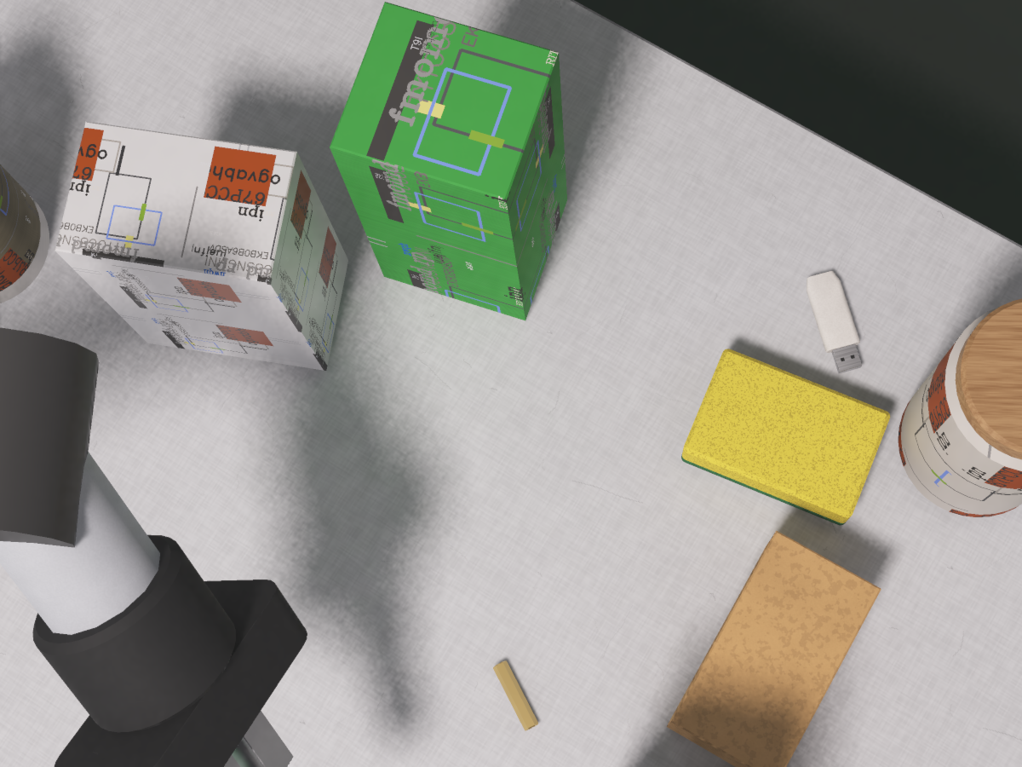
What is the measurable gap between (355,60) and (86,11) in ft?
0.50

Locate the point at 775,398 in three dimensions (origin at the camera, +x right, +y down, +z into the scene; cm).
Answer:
(13.0, 0.7, 84.6)

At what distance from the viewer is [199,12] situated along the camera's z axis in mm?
940

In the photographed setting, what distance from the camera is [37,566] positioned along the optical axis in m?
0.60

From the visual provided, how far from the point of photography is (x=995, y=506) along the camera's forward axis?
818 millimetres

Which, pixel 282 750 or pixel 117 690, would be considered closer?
pixel 117 690

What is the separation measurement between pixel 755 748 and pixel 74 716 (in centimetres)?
33.6

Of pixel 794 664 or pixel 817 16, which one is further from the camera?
pixel 817 16

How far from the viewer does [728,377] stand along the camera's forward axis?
850mm

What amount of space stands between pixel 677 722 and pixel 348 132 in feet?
0.99

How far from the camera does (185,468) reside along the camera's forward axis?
2.892ft

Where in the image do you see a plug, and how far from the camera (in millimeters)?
(834, 320), 875 millimeters

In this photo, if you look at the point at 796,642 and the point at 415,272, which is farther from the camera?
the point at 415,272

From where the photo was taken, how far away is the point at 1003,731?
0.83 m

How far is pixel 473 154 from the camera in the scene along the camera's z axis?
0.71 meters

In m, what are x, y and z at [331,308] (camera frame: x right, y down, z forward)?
(-0.091, -0.038, 0.878)

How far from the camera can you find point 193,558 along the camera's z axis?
87.1cm

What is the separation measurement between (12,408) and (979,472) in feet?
1.37
